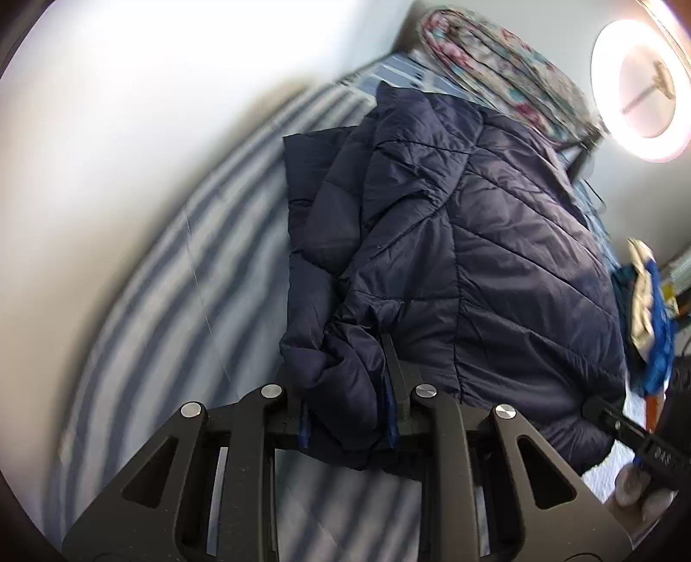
### Does the camera see the point at (171, 310) from a shorter distance than the floral quilt at (497, 69)?
Yes

### How much distance separates the camera from the point at (449, 362)? In m, please. Just the number.
0.114

### Camera distance of the point at (190, 411)? In m, please. Just the number.
0.058

### Compare the depth of the point at (519, 104) and the point at (238, 480); which is closer to the camera?
point at (238, 480)

### Would you say the point at (447, 460) sits under 0.065 m away from the camera?
Yes

### What is the distance between the camera and the point at (193, 468)? In m, please. Just the number.
0.042

